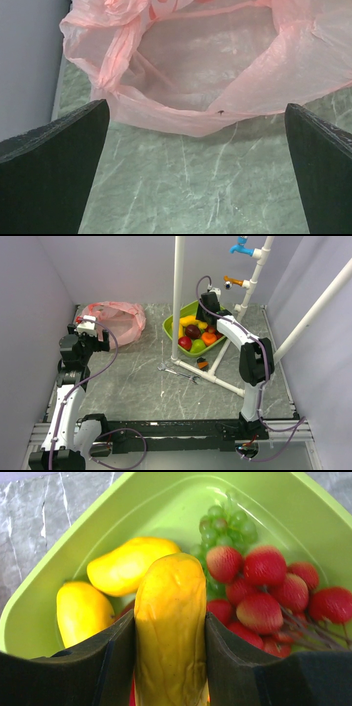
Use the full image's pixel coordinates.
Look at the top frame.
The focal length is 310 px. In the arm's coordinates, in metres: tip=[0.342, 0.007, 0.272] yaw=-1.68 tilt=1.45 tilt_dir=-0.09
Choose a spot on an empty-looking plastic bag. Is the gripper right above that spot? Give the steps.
Empty-looking plastic bag: at (313, 21)
Spot straight below the gripper: (236, 202)
Error right in the picture ≈ 0.110 m
Error up in the picture ≈ 0.196 m
Picture right, in the arm's axes = (cos(yaw), sin(yaw)) = (cos(-1.68), sin(-1.68)) = (-0.109, -0.994)
Picture up, in the arm's axes = (-sin(yaw), cos(yaw)) = (0.994, -0.109)
Move = error right · picture right + error up · picture up = 0.110 · (-0.109, -0.994) + 0.196 · (0.994, -0.109) = (0.183, -0.131) m
Target = tip + move = (0.342, 0.007) + (0.183, -0.131) = (0.525, -0.124) m
Length of the move = √(0.183² + (-0.131)²) = 0.225 m
Lined up (within 0.02 m)? 0.225 ≥ 0.02, so no
